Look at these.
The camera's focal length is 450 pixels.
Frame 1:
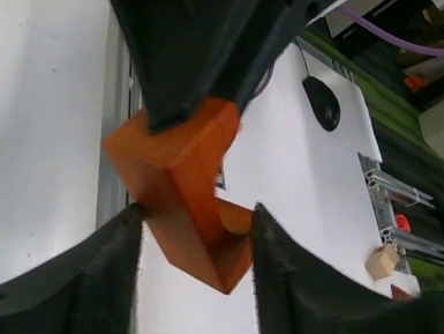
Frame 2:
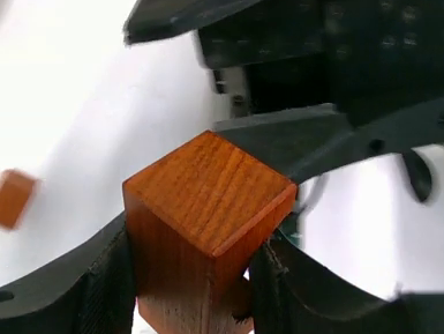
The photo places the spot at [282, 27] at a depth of 17.3 centimeters.
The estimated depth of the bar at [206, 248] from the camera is 8.8 centimeters.
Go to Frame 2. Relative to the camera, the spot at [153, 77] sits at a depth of 59.8 centimeters.
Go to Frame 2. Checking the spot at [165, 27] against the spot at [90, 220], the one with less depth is the spot at [165, 27].
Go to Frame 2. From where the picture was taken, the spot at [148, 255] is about 10.8 centimeters away.
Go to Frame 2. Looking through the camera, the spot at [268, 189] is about 9.9 centimeters away.
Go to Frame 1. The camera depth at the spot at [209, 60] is 13.1 centimeters.
